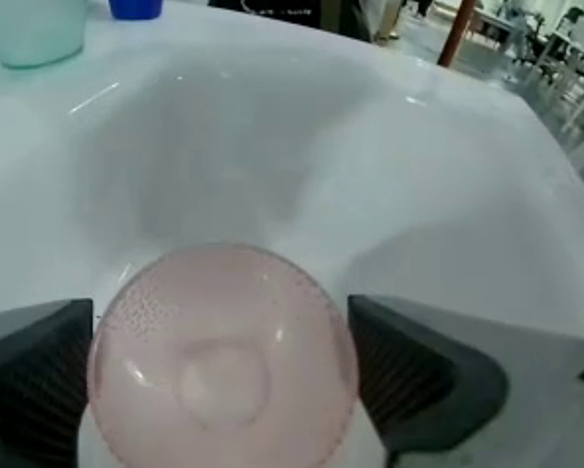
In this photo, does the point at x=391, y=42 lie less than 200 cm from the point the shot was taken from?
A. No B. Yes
A.
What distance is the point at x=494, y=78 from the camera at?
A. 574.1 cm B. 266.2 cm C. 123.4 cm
B.
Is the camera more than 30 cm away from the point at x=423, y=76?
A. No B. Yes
A.
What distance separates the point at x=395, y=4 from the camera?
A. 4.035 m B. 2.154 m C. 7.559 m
B.
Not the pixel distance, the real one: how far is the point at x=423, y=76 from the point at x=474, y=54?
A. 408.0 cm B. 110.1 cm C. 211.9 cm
A.
